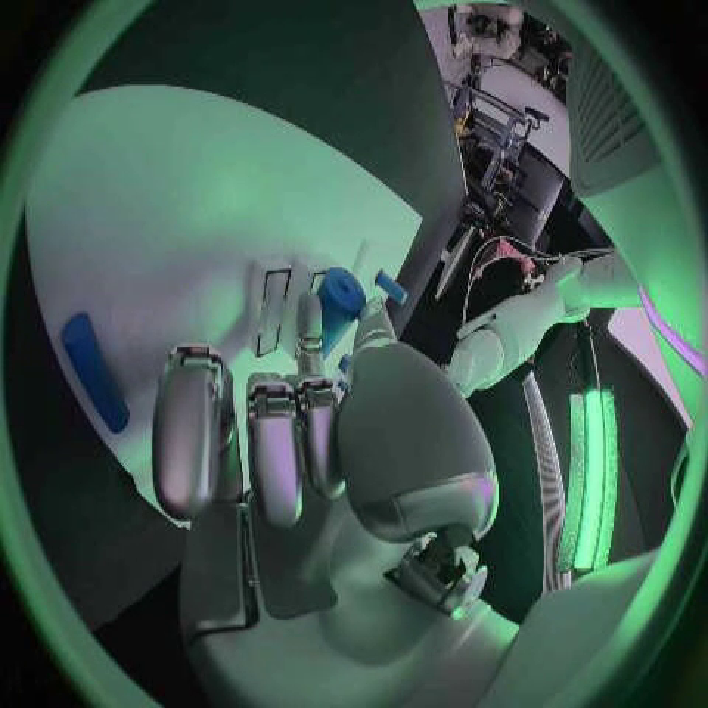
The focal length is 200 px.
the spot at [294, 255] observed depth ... 13 centimeters
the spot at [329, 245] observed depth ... 15 centimeters
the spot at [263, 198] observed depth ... 9 centimeters
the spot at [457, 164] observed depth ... 28 centimeters
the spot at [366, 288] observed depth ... 24 centimeters
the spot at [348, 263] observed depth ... 19 centimeters
